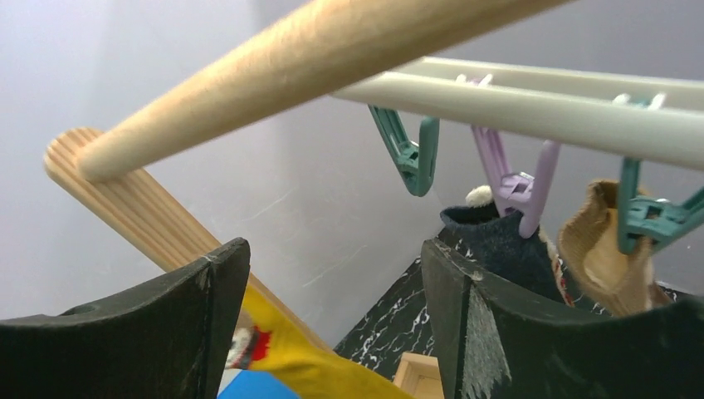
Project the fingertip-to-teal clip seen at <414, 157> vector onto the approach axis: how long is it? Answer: 55 millimetres
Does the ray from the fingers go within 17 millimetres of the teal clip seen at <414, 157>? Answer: no
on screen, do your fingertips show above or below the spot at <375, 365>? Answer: above
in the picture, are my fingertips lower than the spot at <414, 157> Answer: yes
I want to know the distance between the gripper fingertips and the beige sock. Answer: 124 millimetres
